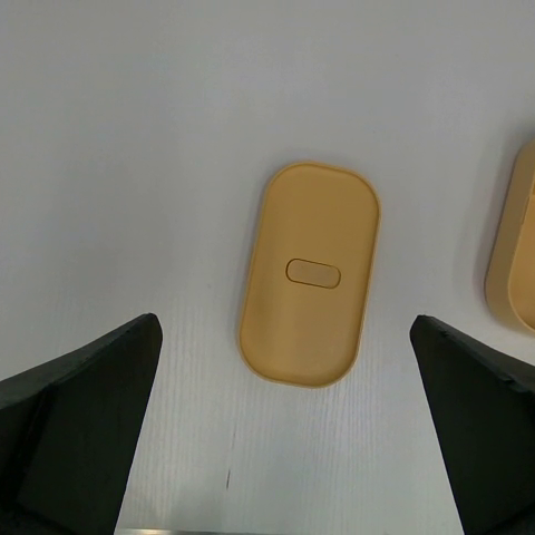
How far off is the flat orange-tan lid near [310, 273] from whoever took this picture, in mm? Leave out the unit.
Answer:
368
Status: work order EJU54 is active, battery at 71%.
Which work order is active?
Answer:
Work order EJU54
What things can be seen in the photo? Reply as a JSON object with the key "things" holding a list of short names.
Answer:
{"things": ["flat orange-tan lid", "orange-tan container", "white surface", "dark gripper fingers"]}
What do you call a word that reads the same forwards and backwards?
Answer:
A palindrome
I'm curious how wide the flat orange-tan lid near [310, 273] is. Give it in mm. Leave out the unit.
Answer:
100
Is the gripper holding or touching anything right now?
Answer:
No, the gripper's two dark fingers are open and not holding anything.
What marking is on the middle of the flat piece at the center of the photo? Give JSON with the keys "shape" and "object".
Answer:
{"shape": "elongated rounded outline", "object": "flat orange-tan lid"}
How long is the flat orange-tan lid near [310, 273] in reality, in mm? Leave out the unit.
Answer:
188
